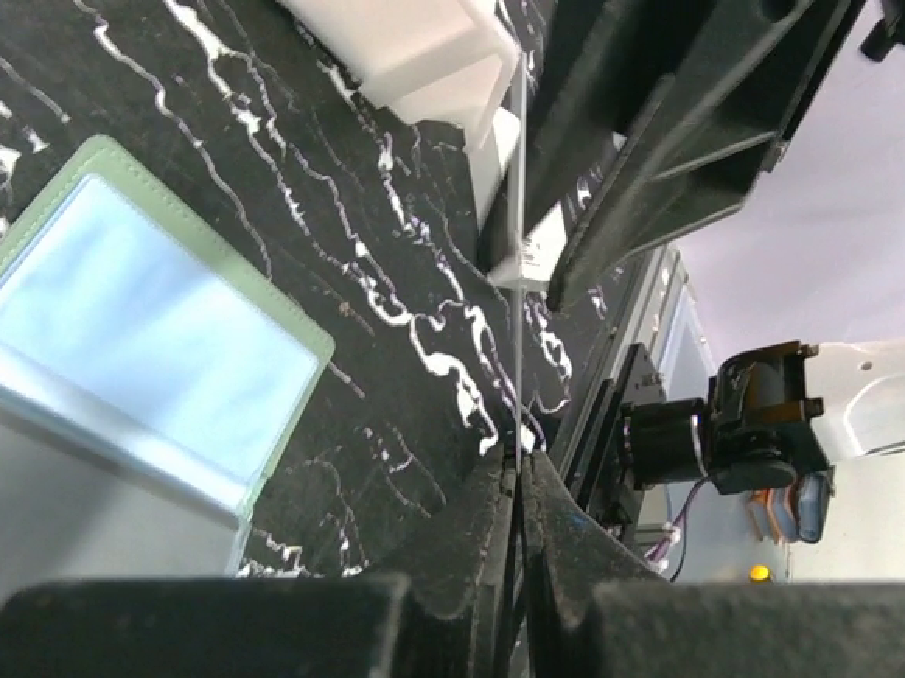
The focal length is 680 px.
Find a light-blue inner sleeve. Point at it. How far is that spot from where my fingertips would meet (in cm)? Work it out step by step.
Where the fingertips would meet: pixel (516, 460), depth ≈ 14.9 cm
Light-blue inner sleeve: pixel (111, 307), depth ≈ 18.8 cm
Ahead = object depth − fingertip depth = 18.8 − 14.9 = 3.9 cm
Right of the fingertips ≈ -11.5 cm
Down from the fingertips ≈ -3.8 cm
Distance = √(ahead² + right² + down²) = √(3.9² + (-11.5)² + (-3.8)²) = 12.7 cm
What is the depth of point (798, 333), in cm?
74.1
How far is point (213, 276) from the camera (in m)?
0.22
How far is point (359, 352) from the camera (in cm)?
29.4
